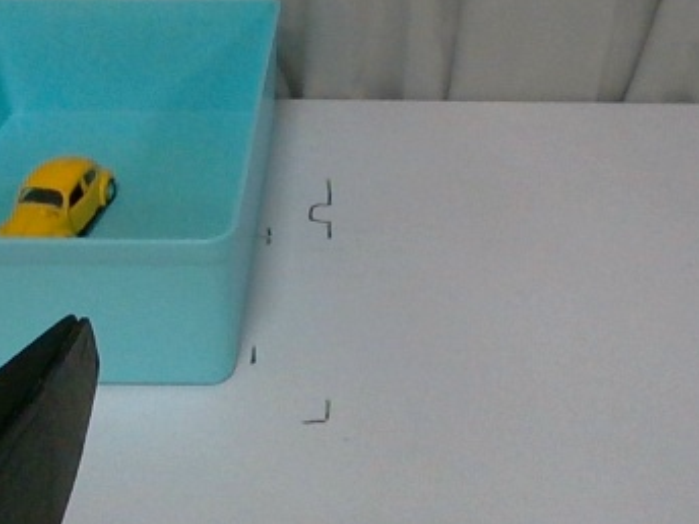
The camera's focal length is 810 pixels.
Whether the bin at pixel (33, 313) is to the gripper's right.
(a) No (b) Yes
a
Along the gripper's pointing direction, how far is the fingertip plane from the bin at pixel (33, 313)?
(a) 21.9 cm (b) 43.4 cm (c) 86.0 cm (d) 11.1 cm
a
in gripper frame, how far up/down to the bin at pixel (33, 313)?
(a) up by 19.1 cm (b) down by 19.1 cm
b
